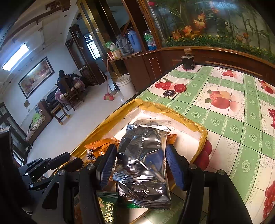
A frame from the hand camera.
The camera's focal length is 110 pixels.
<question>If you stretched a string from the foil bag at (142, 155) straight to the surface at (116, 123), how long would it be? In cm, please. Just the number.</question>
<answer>14.9</answer>
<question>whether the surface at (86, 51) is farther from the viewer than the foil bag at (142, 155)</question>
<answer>Yes.</answer>
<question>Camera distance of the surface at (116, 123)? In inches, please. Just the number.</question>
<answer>9.7</answer>
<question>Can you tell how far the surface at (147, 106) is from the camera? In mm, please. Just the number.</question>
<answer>238</answer>
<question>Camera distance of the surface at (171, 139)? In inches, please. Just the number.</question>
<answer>6.7</answer>
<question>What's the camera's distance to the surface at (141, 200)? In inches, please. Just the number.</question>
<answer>3.6</answer>
